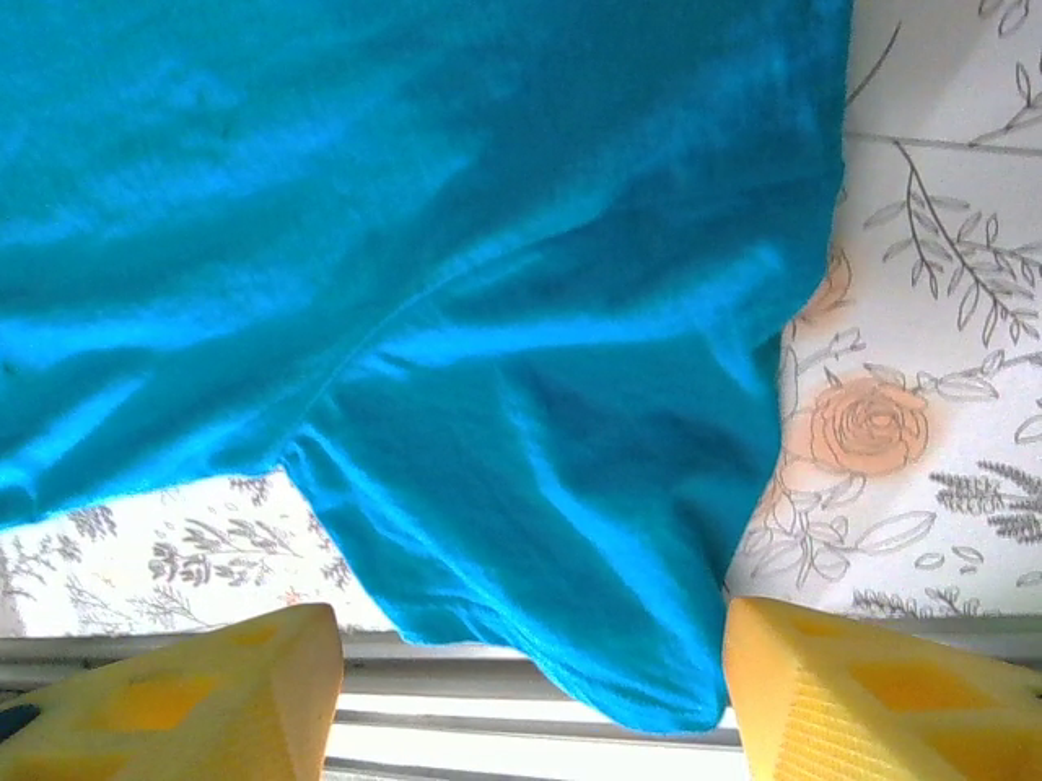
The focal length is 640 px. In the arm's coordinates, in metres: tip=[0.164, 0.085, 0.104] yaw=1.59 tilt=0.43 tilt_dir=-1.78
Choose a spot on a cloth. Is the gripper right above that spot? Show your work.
Cloth: at (409, 244)
Where the gripper would land: (667, 414)
Offset right in the image: about -0.075 m
Offset up in the image: about 0.043 m
Image right, in the arm's axes = (cos(yaw), sin(yaw)) = (cos(1.59), sin(1.59)) = (-0.019, 1.000)
Image up, in the arm's axes = (-sin(yaw), cos(yaw)) = (-1.000, -0.019)
Move = offset right * image right + offset up * image up = -0.075 * (-0.019, 1.000) + 0.043 * (-1.000, -0.019) = (-0.042, -0.076) m
New position = tip + move = (0.164, 0.085) + (-0.042, -0.076) = (0.122, 0.009) m
Distance to move = sqrt((-0.042)^2 + (-0.076)^2) = 0.087 m
Lined up (within 0.02 m)? 0.087 >= 0.02, so no
